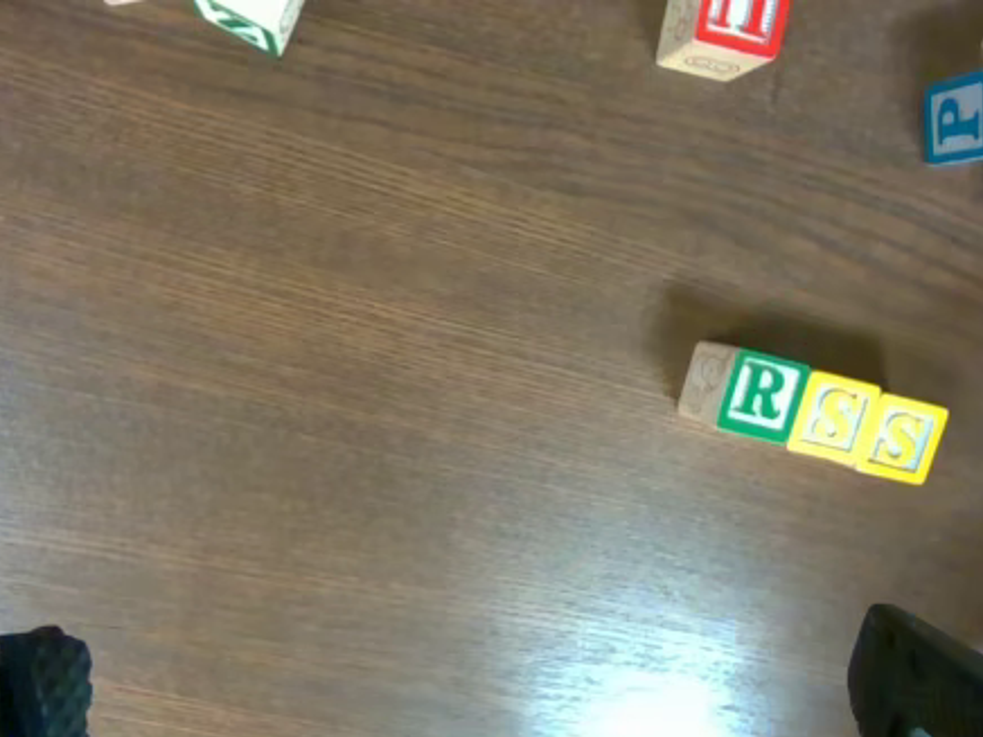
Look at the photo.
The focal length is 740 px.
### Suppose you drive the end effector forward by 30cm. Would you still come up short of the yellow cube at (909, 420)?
no

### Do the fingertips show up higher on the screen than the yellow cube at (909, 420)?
No.

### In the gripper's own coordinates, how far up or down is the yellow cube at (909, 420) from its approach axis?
Shift 5.1cm down.

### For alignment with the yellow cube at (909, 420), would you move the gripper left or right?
Right, no doubt.

